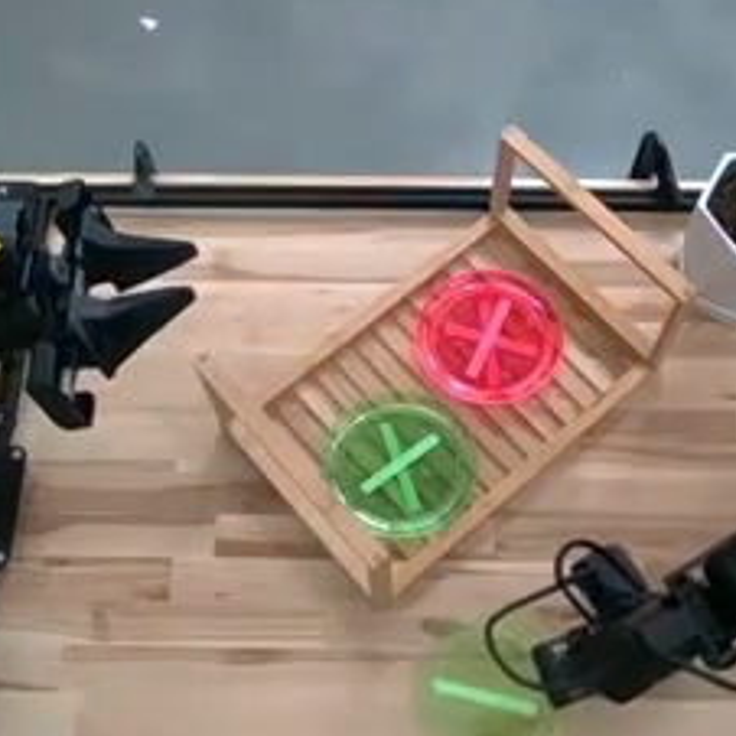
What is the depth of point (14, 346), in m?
0.679
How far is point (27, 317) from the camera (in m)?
0.657
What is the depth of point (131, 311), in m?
0.656
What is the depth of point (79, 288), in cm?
68.8
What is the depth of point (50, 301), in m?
0.685
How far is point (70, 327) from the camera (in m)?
0.635
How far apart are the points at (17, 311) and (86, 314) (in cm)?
4.5
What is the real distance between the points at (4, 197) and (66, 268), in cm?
6.1
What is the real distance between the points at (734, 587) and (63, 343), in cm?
51.9
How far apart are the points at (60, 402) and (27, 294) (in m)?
0.083
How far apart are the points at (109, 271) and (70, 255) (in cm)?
2.8
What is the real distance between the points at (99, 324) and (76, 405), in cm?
5.5
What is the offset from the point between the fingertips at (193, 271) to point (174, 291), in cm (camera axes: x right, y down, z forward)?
-0.9, 1.4, -1.7
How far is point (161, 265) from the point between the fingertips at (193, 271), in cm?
3.4
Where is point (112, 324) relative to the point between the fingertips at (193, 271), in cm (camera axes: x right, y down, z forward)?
-5.0, 3.4, -1.2
